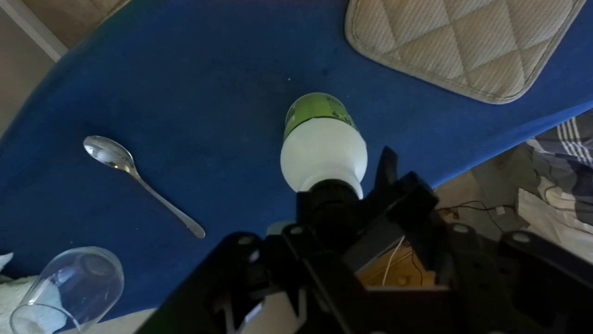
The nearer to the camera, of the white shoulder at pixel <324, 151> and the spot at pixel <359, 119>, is the white shoulder at pixel <324, 151>.
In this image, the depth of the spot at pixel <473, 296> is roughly 8.3 cm.
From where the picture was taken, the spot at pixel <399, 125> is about 37.4 cm away.
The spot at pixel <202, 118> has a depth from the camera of 36.9 cm.
